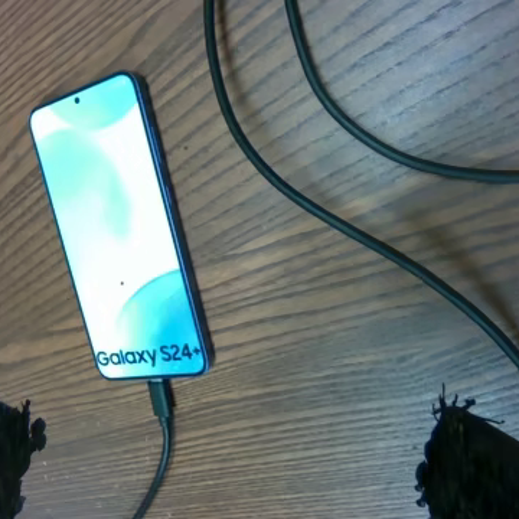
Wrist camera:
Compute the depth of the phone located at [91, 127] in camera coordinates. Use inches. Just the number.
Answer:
9.5
